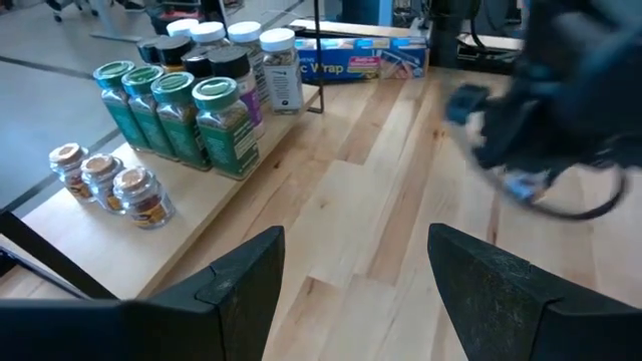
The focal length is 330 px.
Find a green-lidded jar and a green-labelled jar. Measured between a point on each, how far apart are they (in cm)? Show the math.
Green-lidded jar: pixel (224, 121), depth ≈ 32.3 cm
Green-labelled jar: pixel (138, 79), depth ≈ 34.2 cm
Gap across the image ≈ 10.8 cm
Depth gap = 34.2 - 32.3 = 1.9 cm
Distance = √(gap across the image² + depth gap²) = √(10.8² + 1.9²) = 11.0 cm
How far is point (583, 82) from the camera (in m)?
0.187
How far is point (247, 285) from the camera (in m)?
0.071
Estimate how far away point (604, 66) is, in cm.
17.8
